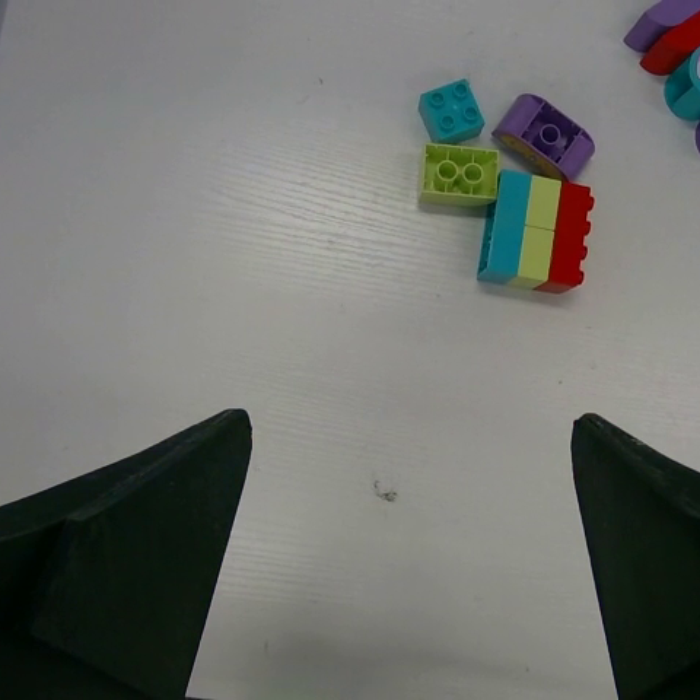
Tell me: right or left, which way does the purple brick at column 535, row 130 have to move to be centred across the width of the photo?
Left.
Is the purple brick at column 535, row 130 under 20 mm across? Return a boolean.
False
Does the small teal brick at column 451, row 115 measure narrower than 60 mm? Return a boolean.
True
